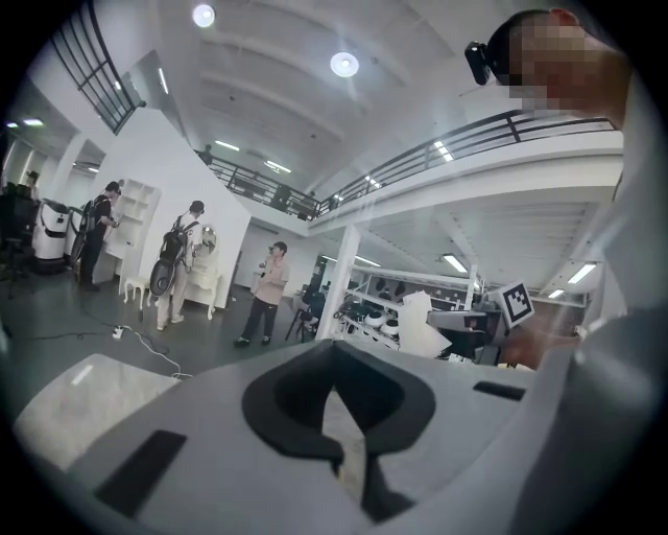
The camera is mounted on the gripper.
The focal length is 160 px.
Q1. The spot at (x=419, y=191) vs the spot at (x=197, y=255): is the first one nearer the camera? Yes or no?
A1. Yes

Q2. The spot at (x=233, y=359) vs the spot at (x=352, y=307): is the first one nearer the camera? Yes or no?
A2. Yes

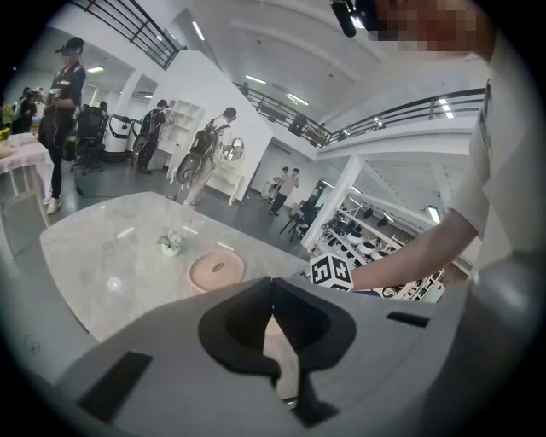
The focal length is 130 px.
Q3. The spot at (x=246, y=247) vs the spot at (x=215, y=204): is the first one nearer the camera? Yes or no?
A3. Yes

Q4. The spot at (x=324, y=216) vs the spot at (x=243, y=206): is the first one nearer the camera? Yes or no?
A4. Yes

